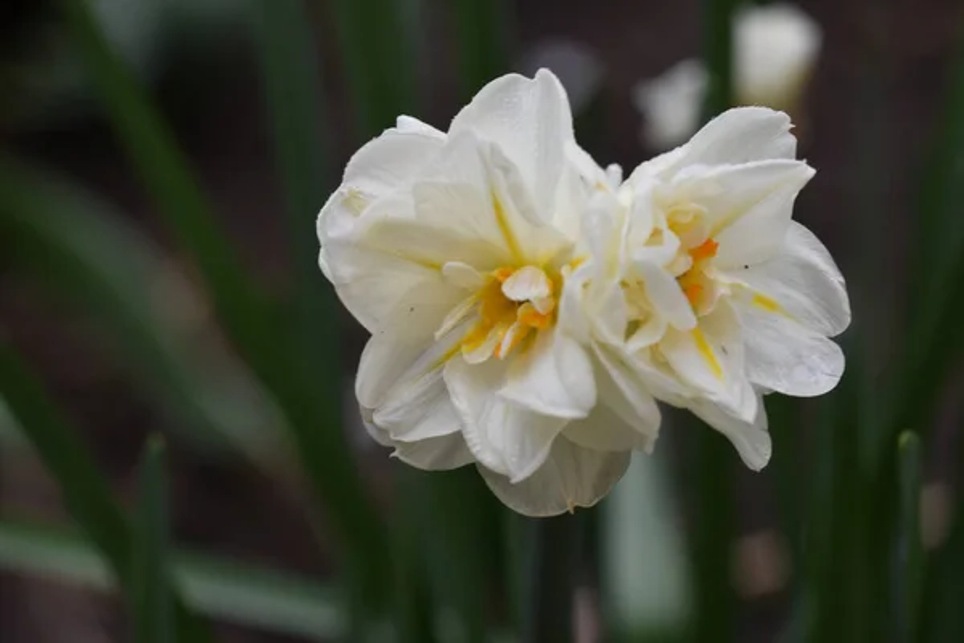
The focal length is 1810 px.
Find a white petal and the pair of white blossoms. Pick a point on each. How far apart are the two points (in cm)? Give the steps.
White petal: at (482, 204), depth ≈ 25.1 cm
Pair of white blossoms: at (574, 293), depth ≈ 24.2 cm
Difference across the image ≈ 1.7 cm
Depth difference = 25.1 - 24.2 = 0.9 cm
Straight-line distance = √(difference across the image² + depth difference²) = √(1.7² + 0.9²) = 1.9 cm
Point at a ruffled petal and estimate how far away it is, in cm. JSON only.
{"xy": [561, 481], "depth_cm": 25.5}
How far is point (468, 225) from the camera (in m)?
0.26
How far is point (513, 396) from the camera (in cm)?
24.5
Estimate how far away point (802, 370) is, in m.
0.26
